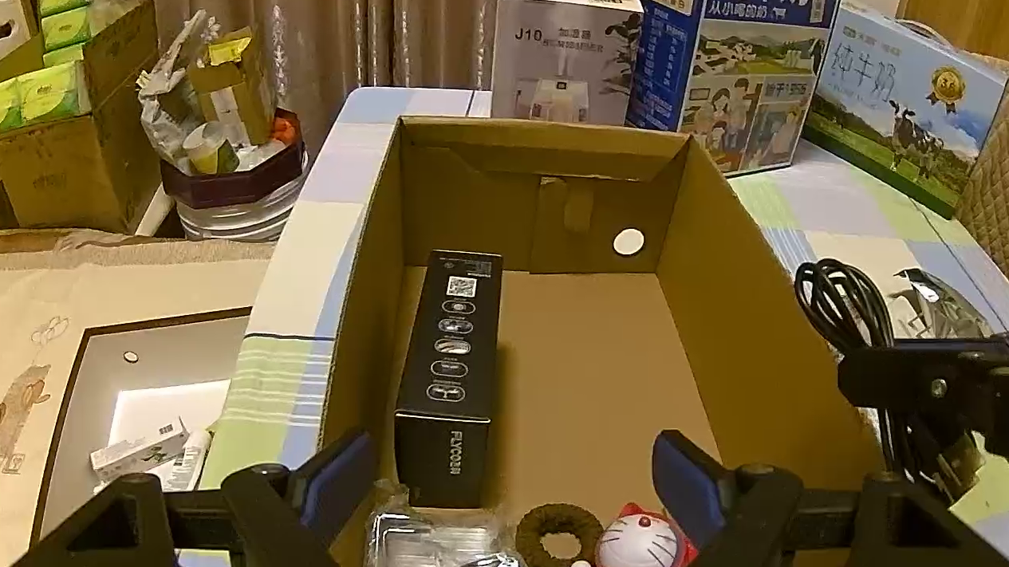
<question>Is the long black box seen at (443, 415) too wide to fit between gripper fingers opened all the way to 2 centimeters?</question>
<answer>Yes</answer>
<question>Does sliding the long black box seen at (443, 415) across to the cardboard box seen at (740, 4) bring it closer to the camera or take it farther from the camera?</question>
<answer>farther</answer>
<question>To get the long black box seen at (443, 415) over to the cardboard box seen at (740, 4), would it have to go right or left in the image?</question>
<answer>right</answer>
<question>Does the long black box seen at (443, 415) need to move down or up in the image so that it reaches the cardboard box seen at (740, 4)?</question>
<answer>up</answer>
